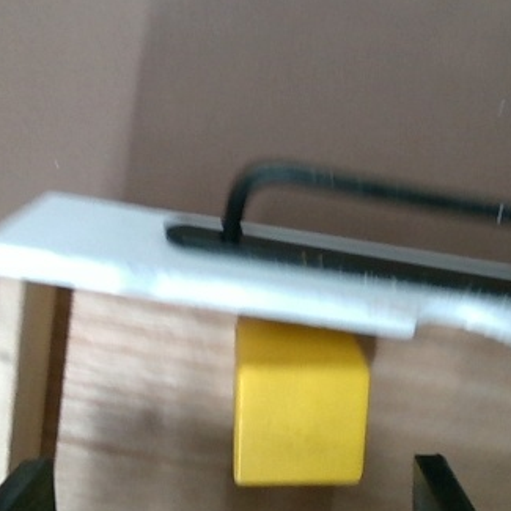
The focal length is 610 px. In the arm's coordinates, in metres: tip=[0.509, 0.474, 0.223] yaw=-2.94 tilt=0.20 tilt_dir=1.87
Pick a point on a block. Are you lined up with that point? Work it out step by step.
Block: at (302, 401)
Going straight down, the gripper lands at: (239, 351)
Error right in the image ≈ 0.023 m
Error up in the image ≈ -0.018 m
Image right, in the arm's axes = (cos(yaw), sin(yaw)) = (cos(-2.94), sin(-2.94)) = (-0.980, -0.200)
Image up, in the arm's axes = (-sin(yaw), cos(yaw)) = (0.200, -0.980)
Move = error right × image right + error up × image up = 0.023 × (-0.980, -0.200) + (-0.018) × (0.200, -0.980) = (-0.026, 0.013) m
Target = tip + move = (0.509, 0.474) + (-0.026, 0.013) = (0.483, 0.487) m
Distance to move = √((-0.026)² + 0.013²) = 0.029 m
Lined up (within 0.02 m)? 0.029 ≥ 0.02, so no
